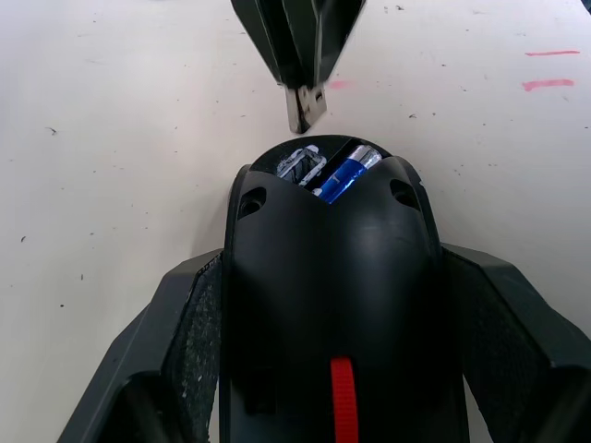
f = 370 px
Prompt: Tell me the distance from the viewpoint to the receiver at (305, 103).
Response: That's 3.8 in.

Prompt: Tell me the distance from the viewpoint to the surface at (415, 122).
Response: That's 5.4 in.

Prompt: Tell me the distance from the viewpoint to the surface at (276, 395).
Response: That's 2.8 in.

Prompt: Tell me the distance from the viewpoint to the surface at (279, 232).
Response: That's 3.5 in.

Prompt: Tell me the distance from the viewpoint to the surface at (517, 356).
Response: That's 2.3 in.

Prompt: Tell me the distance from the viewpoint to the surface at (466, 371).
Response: That's 3.1 in.

